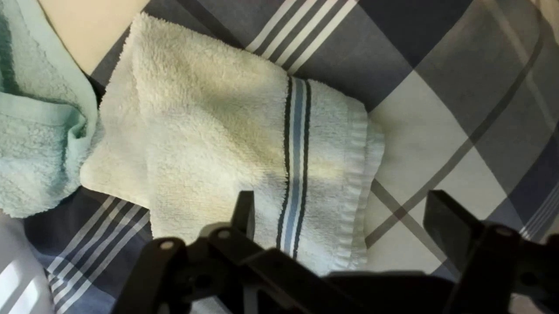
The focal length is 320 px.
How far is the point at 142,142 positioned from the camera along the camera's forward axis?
0.230 meters

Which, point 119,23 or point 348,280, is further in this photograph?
point 119,23

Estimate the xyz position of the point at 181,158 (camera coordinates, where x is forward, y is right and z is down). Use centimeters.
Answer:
(22.5, -7.0, 0.0)

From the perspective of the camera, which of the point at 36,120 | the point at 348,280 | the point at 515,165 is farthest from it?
the point at 515,165

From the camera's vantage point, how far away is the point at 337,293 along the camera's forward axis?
0.253 ft

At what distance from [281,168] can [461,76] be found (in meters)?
0.145

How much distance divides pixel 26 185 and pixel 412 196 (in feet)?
0.941

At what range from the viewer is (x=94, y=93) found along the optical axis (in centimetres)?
22.2

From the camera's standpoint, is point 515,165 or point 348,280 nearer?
point 348,280

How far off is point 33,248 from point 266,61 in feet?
0.848

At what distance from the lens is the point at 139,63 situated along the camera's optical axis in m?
0.201

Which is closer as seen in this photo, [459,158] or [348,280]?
[348,280]

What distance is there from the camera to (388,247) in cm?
28.2

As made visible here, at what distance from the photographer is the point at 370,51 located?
0.708ft

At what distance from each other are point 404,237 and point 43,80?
0.301 m

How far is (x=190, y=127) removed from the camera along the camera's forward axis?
212 mm

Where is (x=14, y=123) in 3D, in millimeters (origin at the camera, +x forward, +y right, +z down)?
(197, -164, -22)

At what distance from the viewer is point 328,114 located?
217mm

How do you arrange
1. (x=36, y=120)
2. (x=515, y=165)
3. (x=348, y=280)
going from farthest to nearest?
(x=515, y=165) > (x=36, y=120) > (x=348, y=280)

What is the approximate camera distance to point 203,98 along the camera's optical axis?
207mm

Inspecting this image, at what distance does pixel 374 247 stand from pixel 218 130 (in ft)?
0.564

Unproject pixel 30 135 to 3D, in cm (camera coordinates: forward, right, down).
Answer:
(20.1, -15.6, -1.4)

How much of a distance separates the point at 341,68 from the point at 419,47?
2.15 inches
